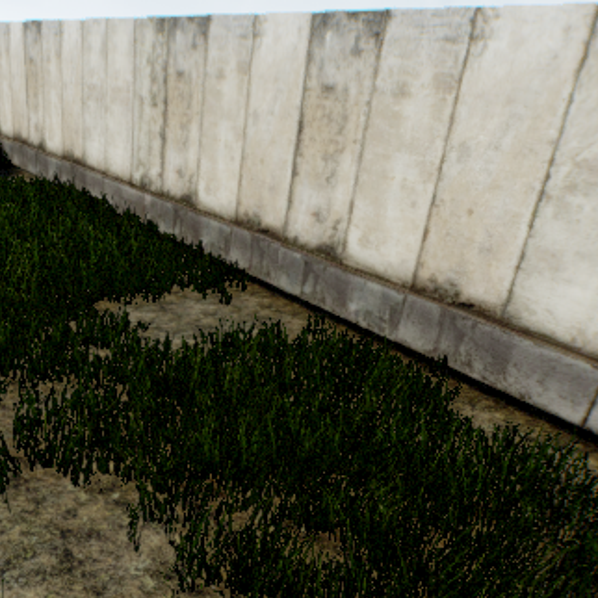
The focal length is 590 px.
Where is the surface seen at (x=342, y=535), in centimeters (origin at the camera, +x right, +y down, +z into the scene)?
(30, 164, 394)

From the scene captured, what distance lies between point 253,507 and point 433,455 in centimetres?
168

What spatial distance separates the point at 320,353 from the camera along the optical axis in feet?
20.8

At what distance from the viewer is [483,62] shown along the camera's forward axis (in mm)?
6723

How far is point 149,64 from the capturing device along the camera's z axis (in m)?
11.6

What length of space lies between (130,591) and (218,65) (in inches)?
340

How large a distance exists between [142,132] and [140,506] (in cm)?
946

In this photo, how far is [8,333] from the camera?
604cm

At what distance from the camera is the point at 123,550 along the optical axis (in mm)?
3605

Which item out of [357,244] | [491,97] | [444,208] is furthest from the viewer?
[357,244]

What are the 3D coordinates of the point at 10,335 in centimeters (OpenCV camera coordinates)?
(-307, 38, 607)

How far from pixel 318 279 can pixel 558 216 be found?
3369 millimetres

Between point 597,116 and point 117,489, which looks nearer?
point 117,489

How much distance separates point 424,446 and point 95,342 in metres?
3.85

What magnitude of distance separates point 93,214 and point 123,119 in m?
2.21

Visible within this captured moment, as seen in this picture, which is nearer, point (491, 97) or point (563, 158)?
point (563, 158)

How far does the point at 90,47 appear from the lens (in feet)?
43.6

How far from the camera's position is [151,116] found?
38.4 ft

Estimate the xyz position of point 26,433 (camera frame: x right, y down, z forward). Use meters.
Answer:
(-2.11, 1.03, 4.32)

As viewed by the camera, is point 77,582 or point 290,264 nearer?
point 77,582

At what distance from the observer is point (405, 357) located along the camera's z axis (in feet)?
25.4

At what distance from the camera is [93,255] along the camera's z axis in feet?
27.9

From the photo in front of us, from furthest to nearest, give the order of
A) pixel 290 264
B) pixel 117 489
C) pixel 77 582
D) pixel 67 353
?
pixel 290 264 > pixel 67 353 > pixel 117 489 > pixel 77 582
